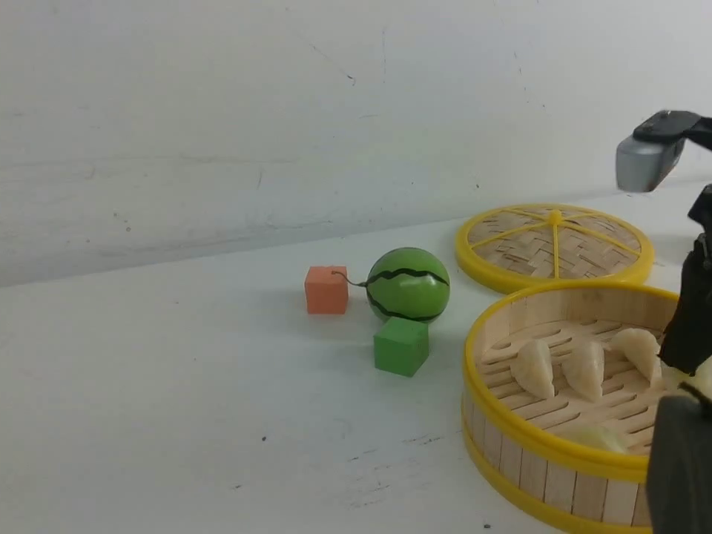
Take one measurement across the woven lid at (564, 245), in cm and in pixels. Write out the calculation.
Physical size: about 20.3 cm
Endpoints: (457, 253), (648, 239)
Size in pixels = sqrt((648 - 457)^2 + (253 - 239)^2) = 192 px
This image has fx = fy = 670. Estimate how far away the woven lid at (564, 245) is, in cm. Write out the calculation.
Distance = focal length * physical size / size in pixels = 670 * 20.3 / 192 = 70.8 cm
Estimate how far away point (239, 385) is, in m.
0.537
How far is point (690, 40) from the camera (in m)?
0.822
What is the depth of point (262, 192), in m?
0.723
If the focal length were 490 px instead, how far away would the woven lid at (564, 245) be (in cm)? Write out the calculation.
Distance = focal length * physical size / size in pixels = 490 * 20.3 / 192 = 51.8 cm
